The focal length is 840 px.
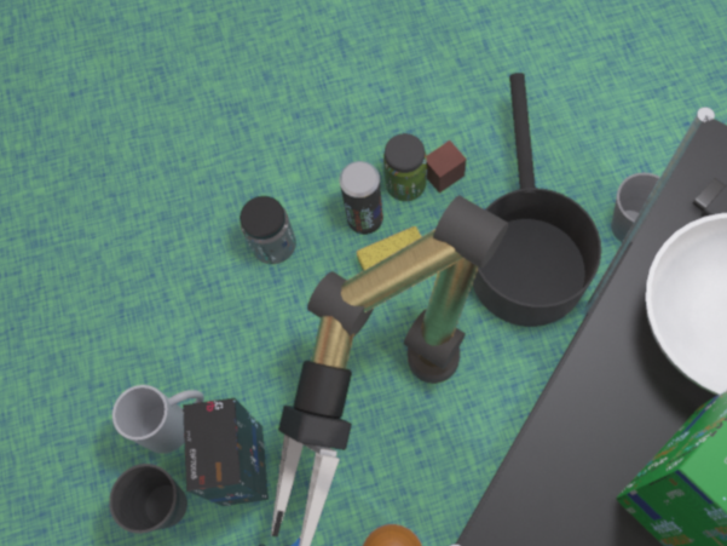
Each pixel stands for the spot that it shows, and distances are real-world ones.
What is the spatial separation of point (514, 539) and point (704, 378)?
175 millimetres

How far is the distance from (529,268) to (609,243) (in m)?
0.123

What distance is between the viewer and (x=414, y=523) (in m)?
1.079

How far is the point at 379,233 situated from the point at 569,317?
0.296 m

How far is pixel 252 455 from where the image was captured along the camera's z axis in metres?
1.025

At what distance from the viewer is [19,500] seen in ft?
3.683

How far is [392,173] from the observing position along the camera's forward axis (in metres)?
1.162

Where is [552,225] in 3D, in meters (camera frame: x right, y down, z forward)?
(0.273, -0.068, 1.207)

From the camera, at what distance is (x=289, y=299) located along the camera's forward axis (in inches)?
47.12

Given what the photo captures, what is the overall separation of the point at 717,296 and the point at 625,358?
0.086 m

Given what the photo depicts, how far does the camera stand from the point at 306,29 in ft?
4.453

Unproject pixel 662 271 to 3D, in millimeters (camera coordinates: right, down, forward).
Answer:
(219, -1, 608)

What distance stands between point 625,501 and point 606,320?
13.4cm

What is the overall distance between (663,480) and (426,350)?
22.98 inches

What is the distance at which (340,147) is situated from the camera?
4.193 ft

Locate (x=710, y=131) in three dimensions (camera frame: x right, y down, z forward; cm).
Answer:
(28.1, -11.5, 67.2)

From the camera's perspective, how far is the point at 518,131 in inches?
45.16

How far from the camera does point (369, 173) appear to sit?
1.109m
